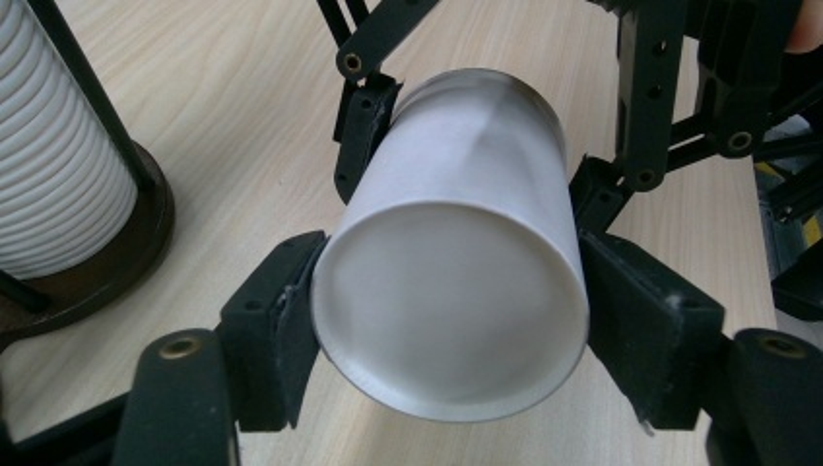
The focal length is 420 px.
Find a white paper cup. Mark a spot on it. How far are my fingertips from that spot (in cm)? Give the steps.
Where the fingertips would meet: at (447, 261), depth ~ 11.4 cm
White paper cup: at (449, 305), depth ~ 8.1 cm
Forward = object depth - fingertip depth = 8.1 - 11.4 = -3.3 cm
Right of the fingertips ~ -0.2 cm
Down from the fingertips ~ 0.6 cm
Straight-line distance = sqrt(forward**2 + right**2 + down**2) = sqrt((-3.3)**2 + (-0.2)**2 + 0.6**2) = 3.4 cm
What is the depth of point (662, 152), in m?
0.101
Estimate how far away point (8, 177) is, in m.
0.135
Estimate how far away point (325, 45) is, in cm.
29.1
